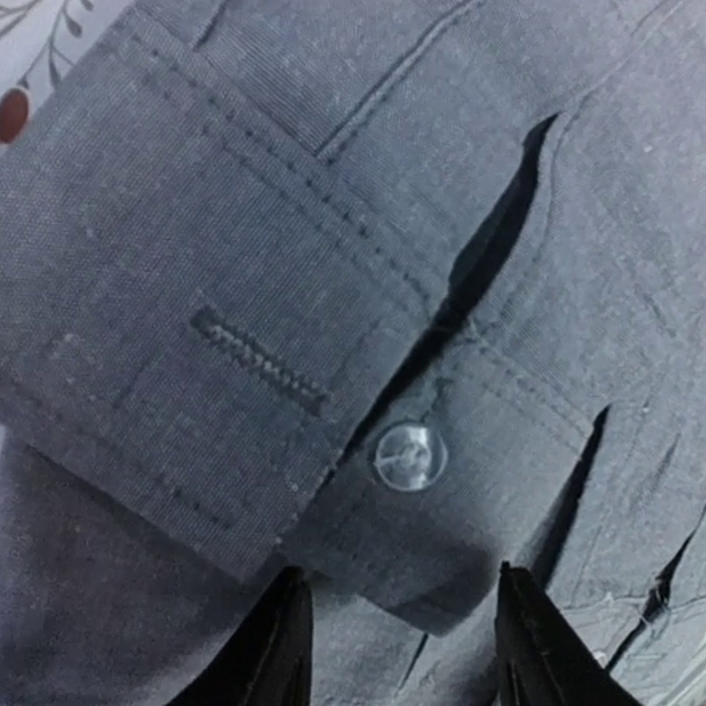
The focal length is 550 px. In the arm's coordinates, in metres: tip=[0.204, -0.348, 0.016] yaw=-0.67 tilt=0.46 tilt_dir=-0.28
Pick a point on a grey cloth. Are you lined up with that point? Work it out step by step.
Grey cloth: at (192, 274)
Spot straight below the gripper: (404, 590)
Offset right in the image ≈ -0.029 m
Offset up in the image ≈ 0.062 m
Image right, in the arm's axes = (cos(yaw), sin(yaw)) = (cos(-0.67), sin(-0.67)) = (0.784, -0.621)
Image up, in the arm's axes = (-sin(yaw), cos(yaw)) = (0.621, 0.784)
Move = offset right * image right + offset up * image up = -0.029 * (0.784, -0.621) + 0.062 * (0.621, 0.784) = (0.016, 0.067) m
Goal = tip + move = (0.204, -0.348) + (0.016, 0.067) = (0.220, -0.281) m
Distance to move = sqrt(0.016^2 + 0.067^2) = 0.069 m
Lined up (within 0.02 m)? 0.069 >= 0.02, so no
